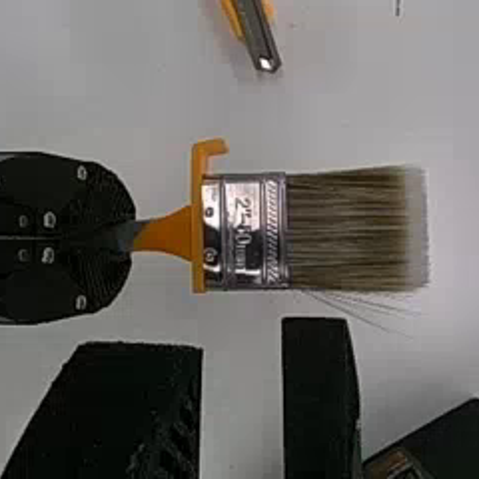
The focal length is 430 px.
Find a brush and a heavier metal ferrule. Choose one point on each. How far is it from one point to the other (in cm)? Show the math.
Brush: at (318, 232), depth ≈ 17.9 cm
Heavier metal ferrule: at (244, 198), depth ≈ 18.1 cm
Offset across the image ≈ 3.4 cm
Depth offset = 18.1 - 17.9 = 0.2 cm
Distance = √(offset across the image² + depth offset²) = √(3.4² + 0.2²) = 3.4 cm
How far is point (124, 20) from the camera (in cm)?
26.8
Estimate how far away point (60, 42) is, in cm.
25.8
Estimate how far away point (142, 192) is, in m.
0.299
